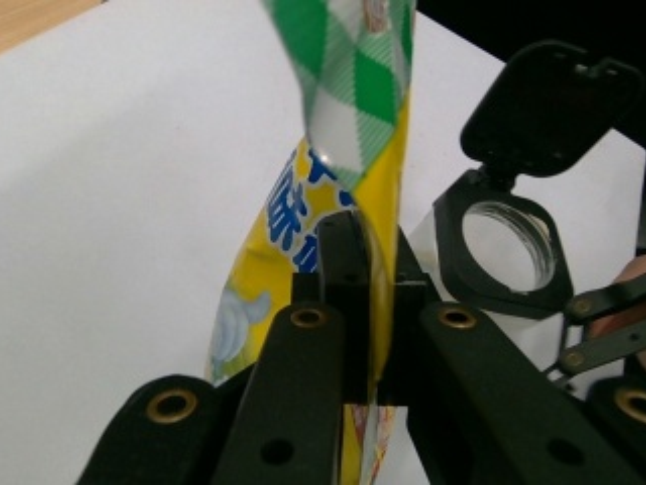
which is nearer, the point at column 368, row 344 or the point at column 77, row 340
The point at column 368, row 344.

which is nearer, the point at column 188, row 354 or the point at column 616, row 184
The point at column 188, row 354.

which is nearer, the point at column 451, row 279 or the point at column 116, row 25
The point at column 451, row 279.

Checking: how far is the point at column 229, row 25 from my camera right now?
Approx. 0.393 metres.

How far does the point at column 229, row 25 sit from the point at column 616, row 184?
Approx. 0.406 metres.

